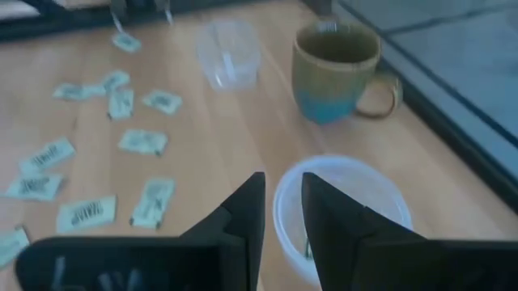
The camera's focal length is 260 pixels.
<question>Robot, how far forward along the approach axis is the cup near (337,45) from your fingertips? Round it.</question>
<answer>27 cm</answer>
<question>Give the two-axis move, ignoring depth, that centers the gripper on the cup near (337,45). Round it.</question>
<answer>right: 9 cm, up: 6 cm</answer>
